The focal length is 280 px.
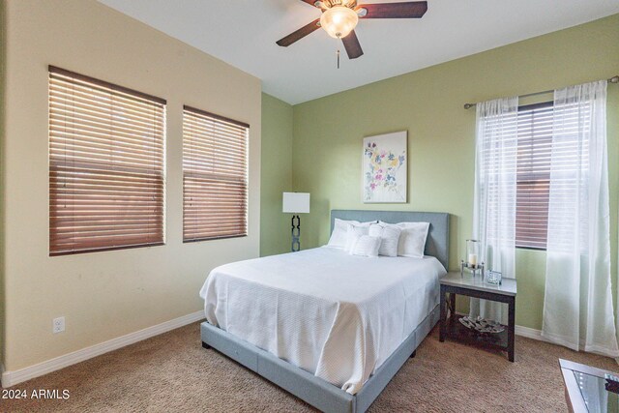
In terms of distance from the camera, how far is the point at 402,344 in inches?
82.8

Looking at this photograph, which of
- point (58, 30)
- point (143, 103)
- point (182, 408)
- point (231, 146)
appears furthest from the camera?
point (231, 146)

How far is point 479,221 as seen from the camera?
9.98ft

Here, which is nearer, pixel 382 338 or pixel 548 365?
pixel 382 338

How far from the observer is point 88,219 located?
7.79ft

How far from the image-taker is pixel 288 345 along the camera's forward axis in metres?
1.89

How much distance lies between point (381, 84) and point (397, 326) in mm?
3142

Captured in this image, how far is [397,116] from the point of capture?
3.70m

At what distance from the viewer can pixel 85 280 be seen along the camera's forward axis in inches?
92.7

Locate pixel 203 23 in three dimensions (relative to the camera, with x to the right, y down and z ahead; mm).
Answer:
(-1004, -1733, 2646)

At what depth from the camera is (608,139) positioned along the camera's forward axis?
2.47 metres

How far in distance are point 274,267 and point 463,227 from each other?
2.22 metres

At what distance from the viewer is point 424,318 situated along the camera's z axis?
254cm

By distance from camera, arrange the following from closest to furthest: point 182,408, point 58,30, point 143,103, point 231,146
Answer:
1. point 182,408
2. point 58,30
3. point 143,103
4. point 231,146

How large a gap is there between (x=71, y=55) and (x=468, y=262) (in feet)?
13.1

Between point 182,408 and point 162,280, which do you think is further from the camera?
point 162,280

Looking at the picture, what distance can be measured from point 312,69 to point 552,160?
109 inches

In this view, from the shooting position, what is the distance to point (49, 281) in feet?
7.12

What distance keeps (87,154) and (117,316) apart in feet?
4.81

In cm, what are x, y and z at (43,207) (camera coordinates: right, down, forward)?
(-203, 1, 213)

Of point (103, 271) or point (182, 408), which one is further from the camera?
point (103, 271)

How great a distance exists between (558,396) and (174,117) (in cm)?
399

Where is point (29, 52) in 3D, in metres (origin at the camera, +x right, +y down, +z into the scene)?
(-2.06, -1.13, 2.06)
